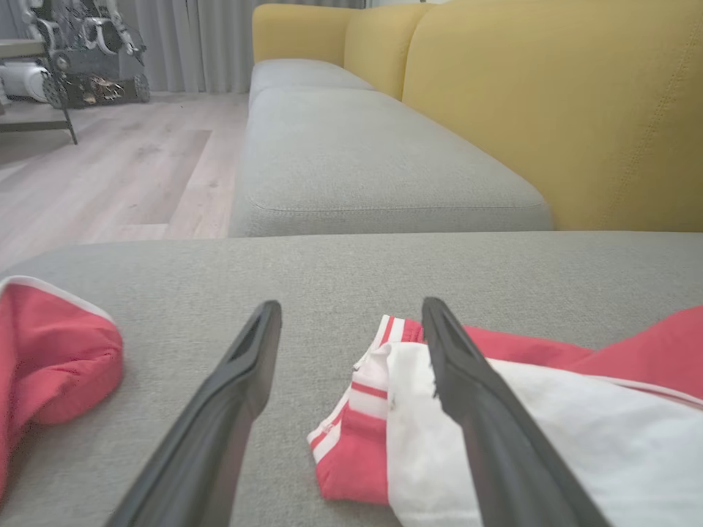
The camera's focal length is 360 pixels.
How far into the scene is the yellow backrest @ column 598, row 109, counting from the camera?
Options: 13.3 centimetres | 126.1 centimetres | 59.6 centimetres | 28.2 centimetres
59.6 centimetres
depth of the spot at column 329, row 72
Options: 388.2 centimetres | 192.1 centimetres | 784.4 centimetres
192.1 centimetres
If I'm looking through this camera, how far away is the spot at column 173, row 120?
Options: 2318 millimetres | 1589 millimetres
2318 millimetres
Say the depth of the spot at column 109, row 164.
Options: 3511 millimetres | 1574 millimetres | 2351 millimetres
1574 millimetres
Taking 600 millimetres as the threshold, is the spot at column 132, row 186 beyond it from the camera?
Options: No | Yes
Yes
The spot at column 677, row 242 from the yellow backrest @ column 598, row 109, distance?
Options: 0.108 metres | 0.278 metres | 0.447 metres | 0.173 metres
0.278 metres
